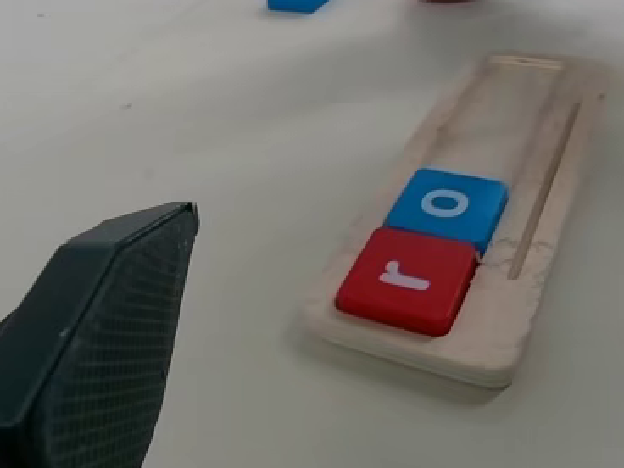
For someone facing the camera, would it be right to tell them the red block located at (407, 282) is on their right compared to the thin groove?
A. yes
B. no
A

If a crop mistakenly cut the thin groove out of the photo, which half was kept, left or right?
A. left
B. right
A

